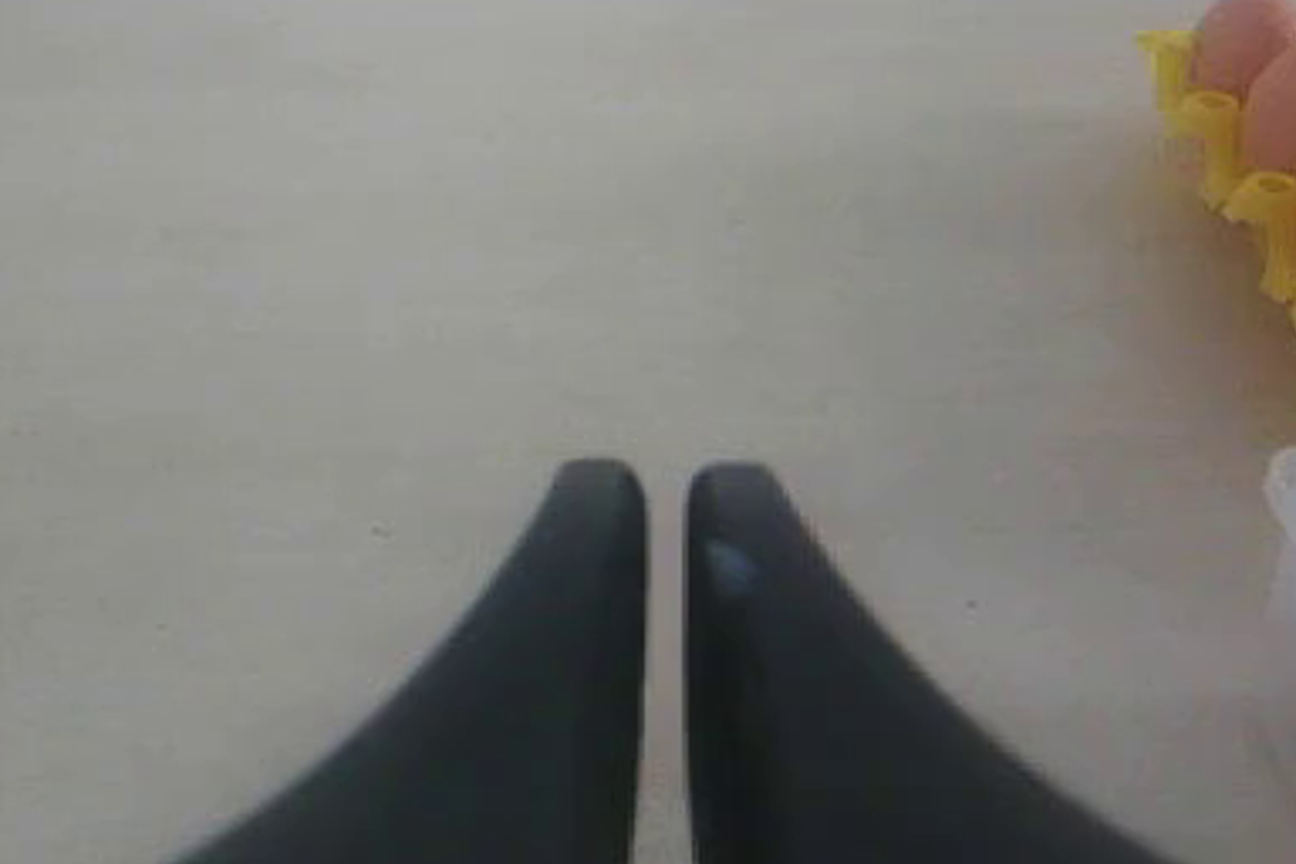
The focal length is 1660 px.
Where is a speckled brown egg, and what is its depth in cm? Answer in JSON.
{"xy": [1250, 21], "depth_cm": 47.8}
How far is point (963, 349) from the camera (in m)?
0.428
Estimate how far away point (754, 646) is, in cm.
8.8
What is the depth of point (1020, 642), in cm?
34.3
